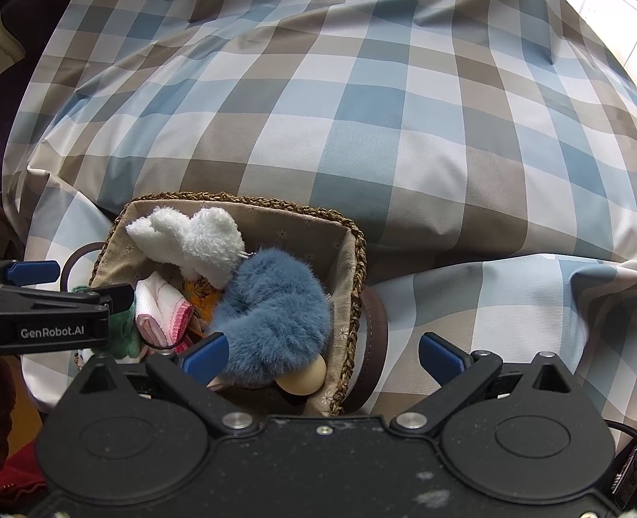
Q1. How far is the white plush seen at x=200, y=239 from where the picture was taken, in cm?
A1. I'd say 19.9 centimeters.

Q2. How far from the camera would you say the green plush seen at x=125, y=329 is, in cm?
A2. Looks like 18.4 centimeters.

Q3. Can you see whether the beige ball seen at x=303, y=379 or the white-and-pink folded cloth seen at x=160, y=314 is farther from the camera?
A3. I'd go with the white-and-pink folded cloth.

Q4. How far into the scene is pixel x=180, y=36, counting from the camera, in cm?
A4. It's 35.9 centimeters away.

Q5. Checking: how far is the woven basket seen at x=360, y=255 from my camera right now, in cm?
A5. Roughly 20.2 centimeters.

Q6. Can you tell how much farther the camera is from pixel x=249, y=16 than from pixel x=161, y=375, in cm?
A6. Roughly 28.7 centimeters.

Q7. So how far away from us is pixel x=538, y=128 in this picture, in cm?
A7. Maybe 24.2 centimeters.

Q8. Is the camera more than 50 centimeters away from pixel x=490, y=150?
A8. No

